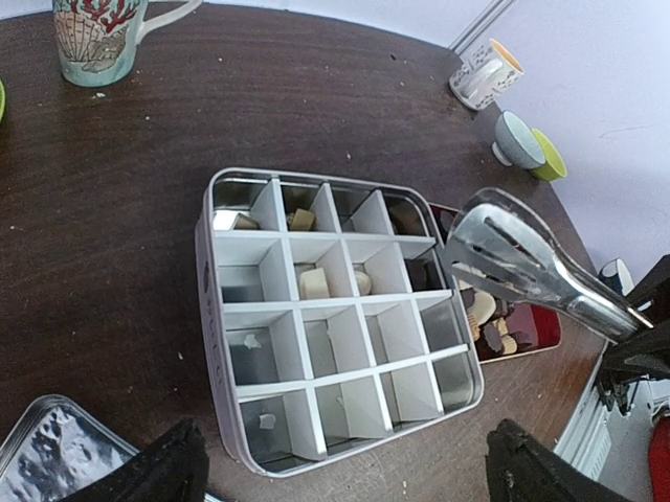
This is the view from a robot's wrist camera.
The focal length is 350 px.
my fingertips and the white fragment at pixel (268, 420), less than 7.2 centimetres apart? Answer: no
What depth would a depth sensor at the camera report for the tray at pixel (319, 381), in centimetres? A rough figure will do. Write numbers in words. Answer: nineteen centimetres
In image terms, is the tray at pixel (319, 381) left of the end effector? Answer: yes
